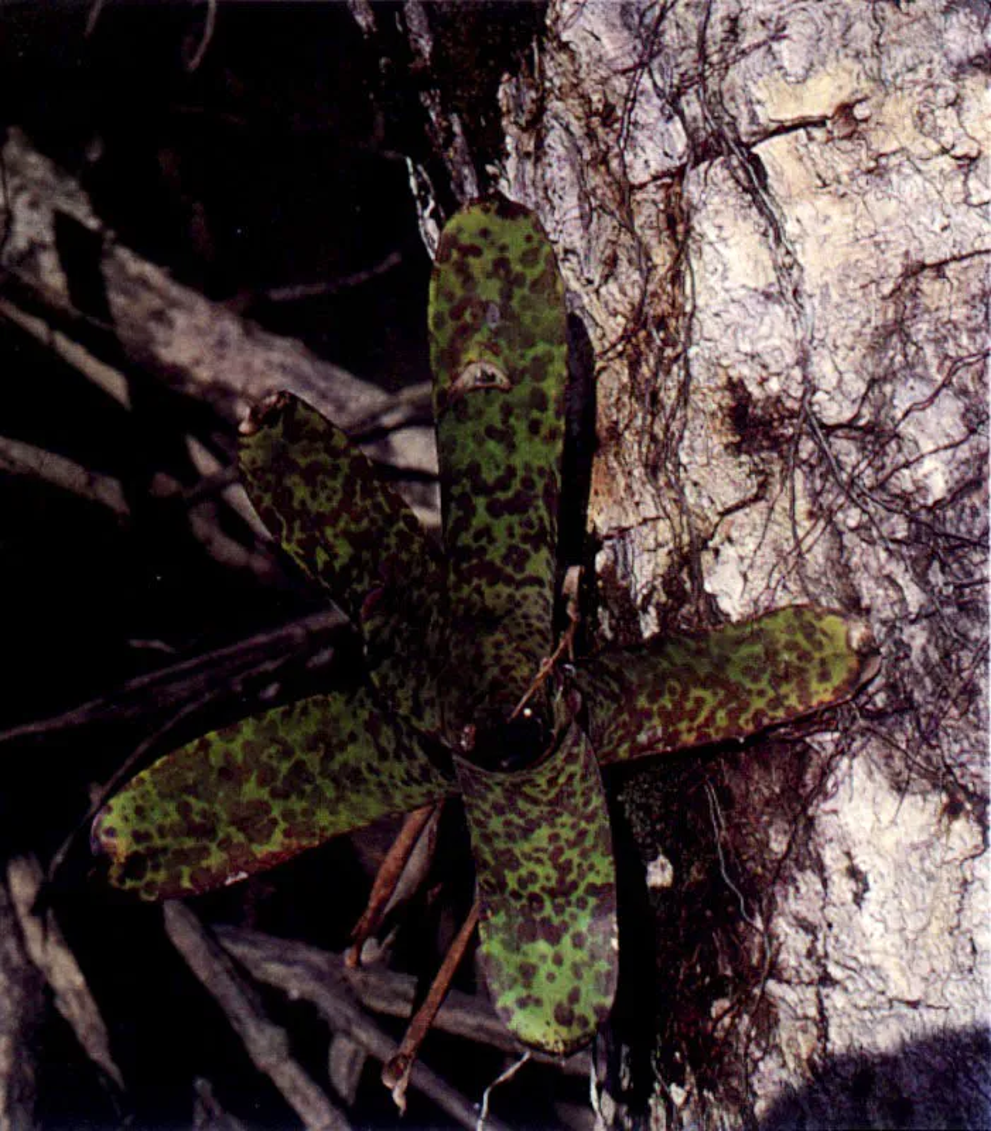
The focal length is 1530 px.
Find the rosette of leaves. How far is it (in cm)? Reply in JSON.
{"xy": [468, 658], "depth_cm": 59.9}
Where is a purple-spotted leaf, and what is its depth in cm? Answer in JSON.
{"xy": [498, 448], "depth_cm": 63.0}
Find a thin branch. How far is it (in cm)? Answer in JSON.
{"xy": [375, 991], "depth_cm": 85.7}
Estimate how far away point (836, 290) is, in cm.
63.5
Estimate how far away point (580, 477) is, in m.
0.717
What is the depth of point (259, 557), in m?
0.930
